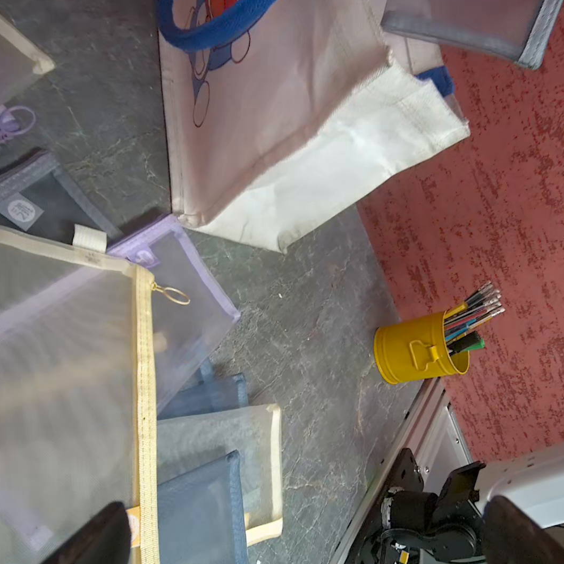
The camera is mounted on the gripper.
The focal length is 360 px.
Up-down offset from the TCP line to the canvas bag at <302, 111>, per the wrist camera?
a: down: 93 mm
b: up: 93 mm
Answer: b: up: 93 mm
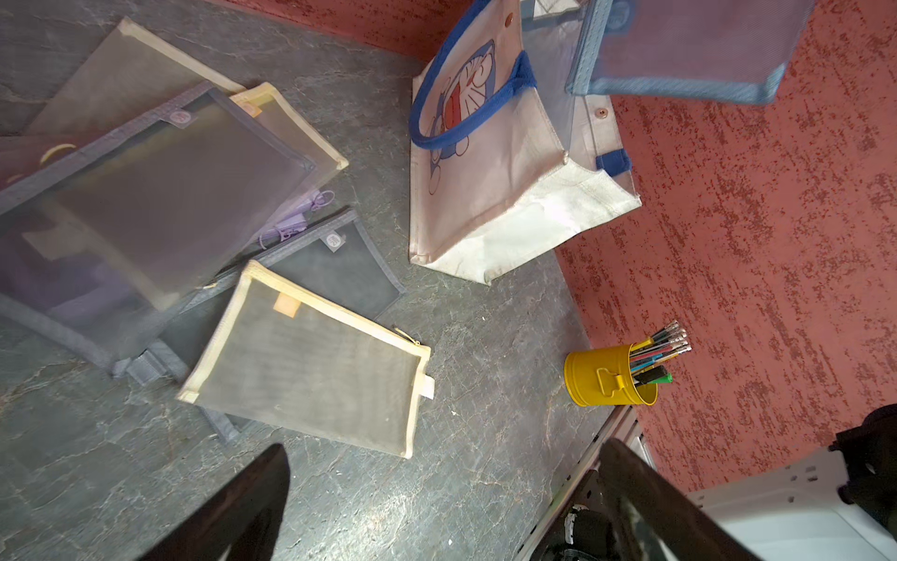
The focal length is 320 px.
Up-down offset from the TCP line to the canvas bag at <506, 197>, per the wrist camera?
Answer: Up: 12 mm.
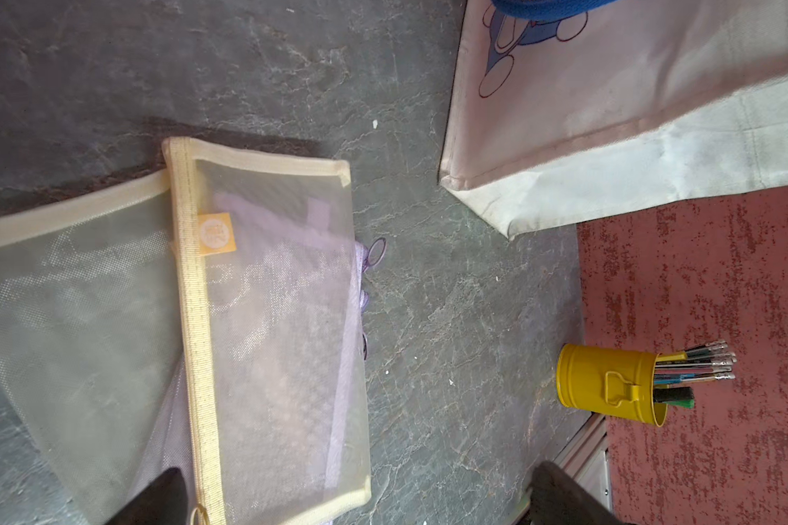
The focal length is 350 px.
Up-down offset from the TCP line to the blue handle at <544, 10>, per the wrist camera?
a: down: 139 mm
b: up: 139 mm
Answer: b: up: 139 mm
